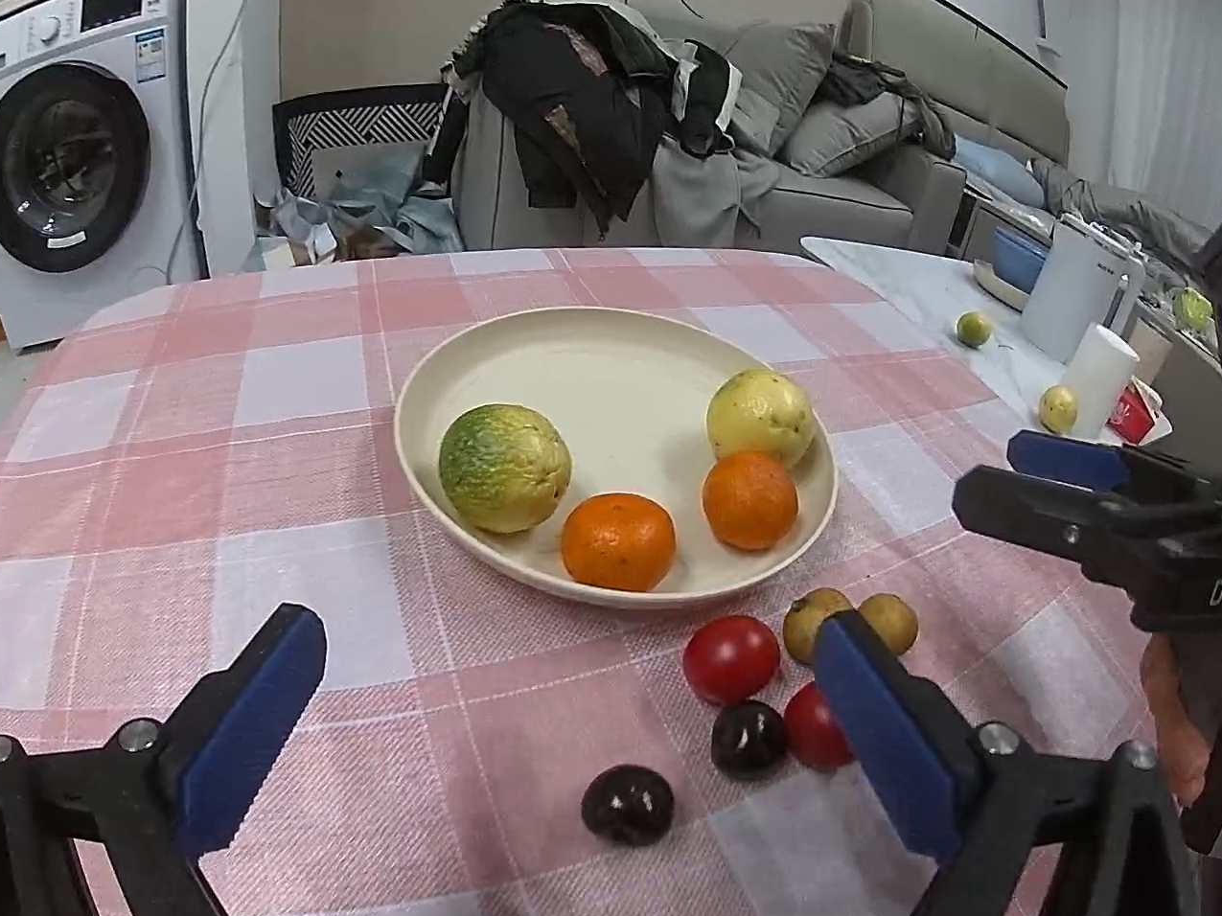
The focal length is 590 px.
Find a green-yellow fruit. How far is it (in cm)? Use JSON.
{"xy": [504, 468], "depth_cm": 19.6}
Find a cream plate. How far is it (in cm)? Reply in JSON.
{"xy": [586, 377], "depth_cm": 30.6}
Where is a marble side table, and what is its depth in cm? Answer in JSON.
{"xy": [921, 290], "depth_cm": 77.5}
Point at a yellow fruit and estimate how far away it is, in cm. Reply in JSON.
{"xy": [760, 420], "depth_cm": 23.2}
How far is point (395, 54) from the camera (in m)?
1.348
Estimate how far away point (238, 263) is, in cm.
111.5
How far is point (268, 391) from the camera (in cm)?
28.2
